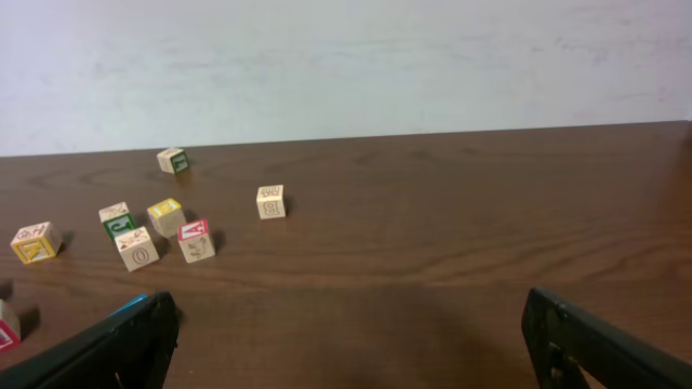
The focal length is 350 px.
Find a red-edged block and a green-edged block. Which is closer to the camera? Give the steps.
Red-edged block: at (196, 228), depth ≈ 36.4 cm
Green-edged block: at (121, 225), depth ≈ 40.1 cm
Depths: 36.4 < 40.1
Closer to the camera: red-edged block
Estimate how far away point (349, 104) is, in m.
0.583
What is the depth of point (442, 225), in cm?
38.8
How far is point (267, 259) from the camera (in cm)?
36.0
